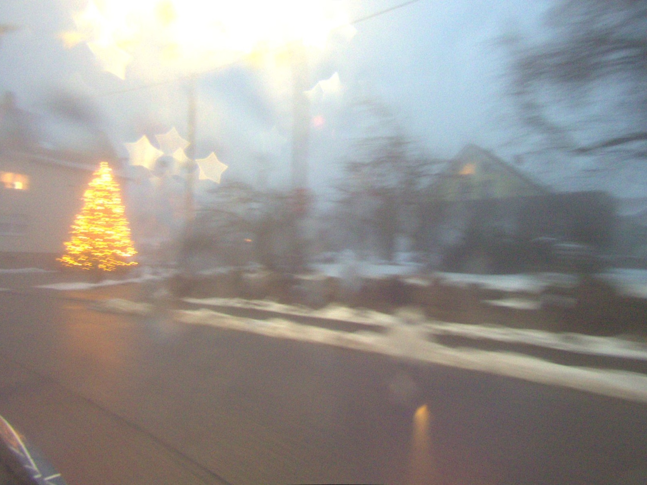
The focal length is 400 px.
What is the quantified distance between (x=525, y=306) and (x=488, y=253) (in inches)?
261

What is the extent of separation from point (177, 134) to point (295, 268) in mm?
7521

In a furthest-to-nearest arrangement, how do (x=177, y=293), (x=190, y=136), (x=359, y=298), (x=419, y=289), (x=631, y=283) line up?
(x=177, y=293) > (x=359, y=298) > (x=419, y=289) > (x=631, y=283) > (x=190, y=136)

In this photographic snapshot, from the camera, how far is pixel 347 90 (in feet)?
4.22

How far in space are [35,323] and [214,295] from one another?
13.7ft

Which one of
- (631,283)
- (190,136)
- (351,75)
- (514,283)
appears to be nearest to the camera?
(351,75)

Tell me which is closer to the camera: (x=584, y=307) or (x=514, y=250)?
(x=584, y=307)

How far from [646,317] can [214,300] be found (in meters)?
9.55

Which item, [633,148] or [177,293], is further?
[177,293]

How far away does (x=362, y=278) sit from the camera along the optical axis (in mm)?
8426

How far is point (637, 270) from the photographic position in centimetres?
608

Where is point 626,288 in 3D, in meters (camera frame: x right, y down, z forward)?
(4.23, 0.62, 5.46)

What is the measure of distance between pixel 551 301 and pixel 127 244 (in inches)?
721

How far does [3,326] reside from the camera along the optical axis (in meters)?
7.88

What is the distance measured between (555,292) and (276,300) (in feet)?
20.4

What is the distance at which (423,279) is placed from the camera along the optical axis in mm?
7952

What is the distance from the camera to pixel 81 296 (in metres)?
13.3

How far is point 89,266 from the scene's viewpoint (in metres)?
18.1

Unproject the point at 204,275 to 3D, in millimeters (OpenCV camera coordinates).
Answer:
(-3552, 960, 12281)

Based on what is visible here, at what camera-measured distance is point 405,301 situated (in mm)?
7942

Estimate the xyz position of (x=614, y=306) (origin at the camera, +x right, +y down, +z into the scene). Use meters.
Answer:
(4.11, 0.88, 5.53)

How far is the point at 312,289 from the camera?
9.24 m

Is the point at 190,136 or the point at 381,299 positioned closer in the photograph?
the point at 190,136
